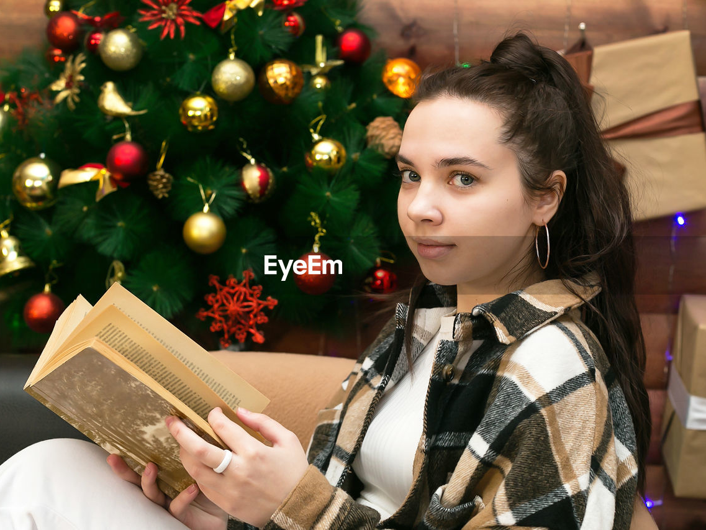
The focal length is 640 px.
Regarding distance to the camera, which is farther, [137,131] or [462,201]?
[137,131]

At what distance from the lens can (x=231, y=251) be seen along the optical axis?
1.15 m

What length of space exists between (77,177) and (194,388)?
0.66m

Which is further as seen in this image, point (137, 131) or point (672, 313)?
point (672, 313)

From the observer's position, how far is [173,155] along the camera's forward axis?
1185 millimetres

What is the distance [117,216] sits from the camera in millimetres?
1138

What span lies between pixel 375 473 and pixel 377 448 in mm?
33

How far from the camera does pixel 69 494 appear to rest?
69 cm

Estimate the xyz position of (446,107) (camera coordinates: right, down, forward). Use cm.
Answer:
(10, -17, 69)

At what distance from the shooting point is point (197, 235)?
1.08 m

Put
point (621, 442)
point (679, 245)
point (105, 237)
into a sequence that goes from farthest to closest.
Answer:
point (679, 245), point (105, 237), point (621, 442)

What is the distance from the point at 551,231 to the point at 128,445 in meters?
0.52

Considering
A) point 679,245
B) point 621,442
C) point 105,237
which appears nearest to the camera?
point 621,442

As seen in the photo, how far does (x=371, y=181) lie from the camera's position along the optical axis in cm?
116

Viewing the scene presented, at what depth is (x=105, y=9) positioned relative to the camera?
1.22 m

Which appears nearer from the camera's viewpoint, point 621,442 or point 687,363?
point 621,442

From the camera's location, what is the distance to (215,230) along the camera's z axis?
3.56 ft

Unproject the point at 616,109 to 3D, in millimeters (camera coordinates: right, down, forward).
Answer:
(534, -315, 1291)

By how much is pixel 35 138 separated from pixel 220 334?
0.50m

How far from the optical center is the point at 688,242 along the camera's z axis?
4.78 ft

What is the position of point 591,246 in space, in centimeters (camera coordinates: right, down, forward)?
(28, -2, 74)

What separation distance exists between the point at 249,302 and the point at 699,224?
1034 millimetres

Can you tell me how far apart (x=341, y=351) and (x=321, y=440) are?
55 centimetres
